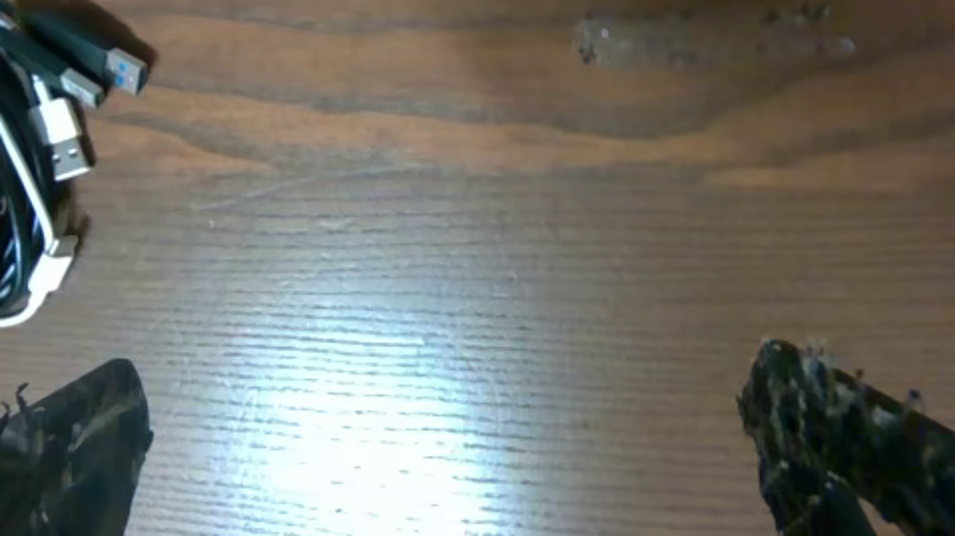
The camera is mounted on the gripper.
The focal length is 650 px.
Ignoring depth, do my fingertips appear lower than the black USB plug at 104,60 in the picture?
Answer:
Yes.
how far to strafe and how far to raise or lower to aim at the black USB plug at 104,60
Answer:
Left 10.8 centimeters; up 2.0 centimeters.
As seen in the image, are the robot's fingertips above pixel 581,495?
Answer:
Yes.
